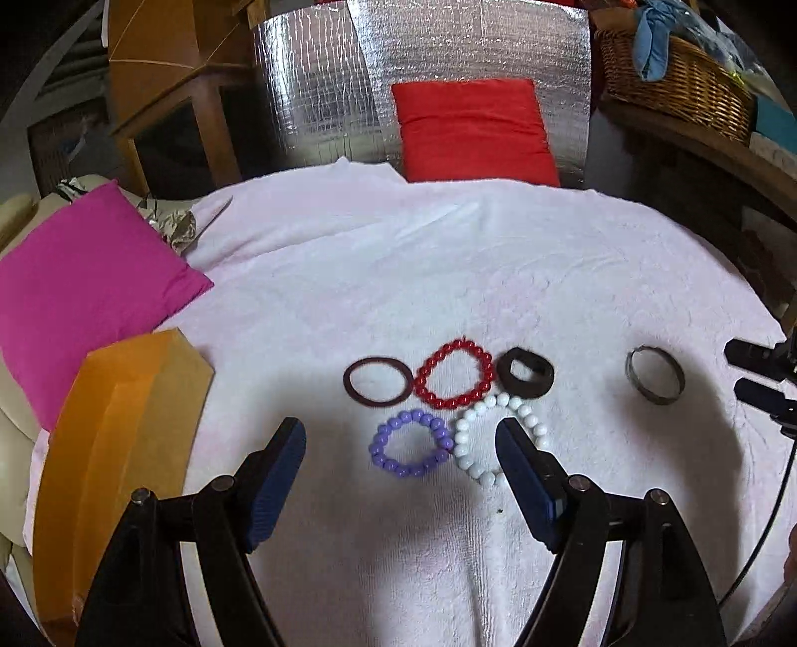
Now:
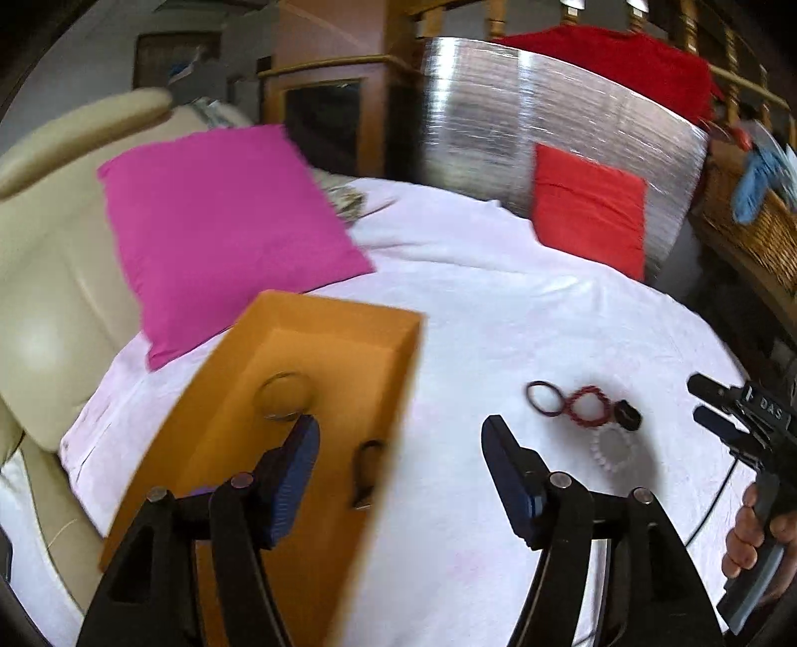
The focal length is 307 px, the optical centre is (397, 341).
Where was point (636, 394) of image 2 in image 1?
[544, 330]
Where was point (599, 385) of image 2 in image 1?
[472, 335]
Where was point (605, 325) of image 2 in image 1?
[491, 246]
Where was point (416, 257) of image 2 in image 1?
[256, 253]
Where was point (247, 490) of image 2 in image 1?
on the gripper
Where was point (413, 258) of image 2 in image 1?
[254, 255]
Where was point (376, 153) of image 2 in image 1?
[229, 161]
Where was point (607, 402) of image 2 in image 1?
[486, 359]
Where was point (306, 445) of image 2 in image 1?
on the gripper
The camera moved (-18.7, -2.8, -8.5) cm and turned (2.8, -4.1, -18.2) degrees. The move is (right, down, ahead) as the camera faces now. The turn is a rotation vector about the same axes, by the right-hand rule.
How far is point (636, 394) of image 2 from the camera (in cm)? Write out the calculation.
In image 1: (544, 330)
Lens distortion: too large to triangulate
Estimated depth ≈ 32.7 cm
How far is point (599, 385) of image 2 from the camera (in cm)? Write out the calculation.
In image 1: (472, 335)
Lens distortion: too large to triangulate
Estimated depth ≈ 34.1 cm
